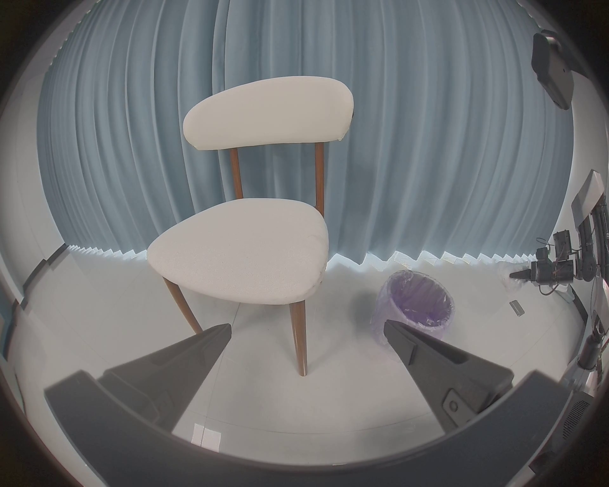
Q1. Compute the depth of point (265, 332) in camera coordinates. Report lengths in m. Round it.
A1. About 0.59m.

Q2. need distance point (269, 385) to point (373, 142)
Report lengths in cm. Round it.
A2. About 94cm.

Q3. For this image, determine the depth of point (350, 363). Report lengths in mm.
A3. About 483mm.

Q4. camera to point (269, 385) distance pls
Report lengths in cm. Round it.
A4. About 43cm.

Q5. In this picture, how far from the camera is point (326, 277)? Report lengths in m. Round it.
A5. About 0.83m.

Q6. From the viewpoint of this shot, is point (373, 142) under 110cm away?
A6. Yes.

